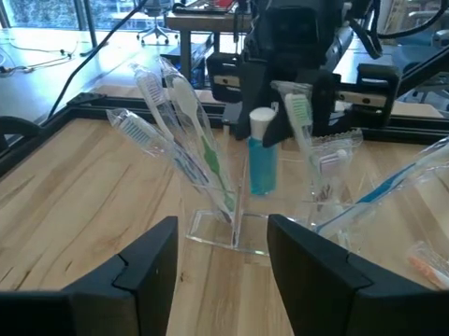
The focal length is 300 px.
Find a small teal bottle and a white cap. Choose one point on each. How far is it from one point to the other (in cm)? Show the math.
Small teal bottle: at (262, 155), depth ≈ 28.1 cm
White cap: at (262, 115), depth ≈ 26.0 cm
Gap in the image plane ≈ 3.4 cm
Depth gap = 28.1 − 26.0 = 2.1 cm
Distance = √(gap in the image plane² + depth gap²) = √(3.4² + 2.1²) = 4.0 cm
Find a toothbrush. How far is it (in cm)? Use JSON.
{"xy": [187, 101], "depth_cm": 23.0}
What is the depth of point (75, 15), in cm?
422.3
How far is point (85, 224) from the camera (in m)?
0.358
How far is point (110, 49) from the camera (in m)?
4.048
